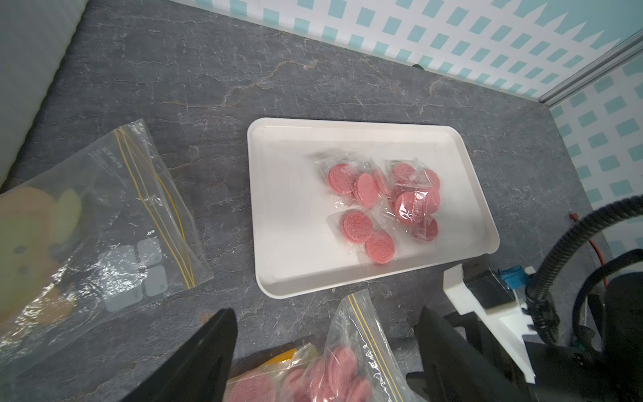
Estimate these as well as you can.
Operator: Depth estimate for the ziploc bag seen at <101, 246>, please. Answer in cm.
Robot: 23.7 cm
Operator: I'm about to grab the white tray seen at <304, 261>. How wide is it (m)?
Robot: 0.225 m
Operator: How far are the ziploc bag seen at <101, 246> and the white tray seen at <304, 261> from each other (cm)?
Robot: 21.9 cm
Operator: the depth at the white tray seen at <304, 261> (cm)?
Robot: 29.0 cm
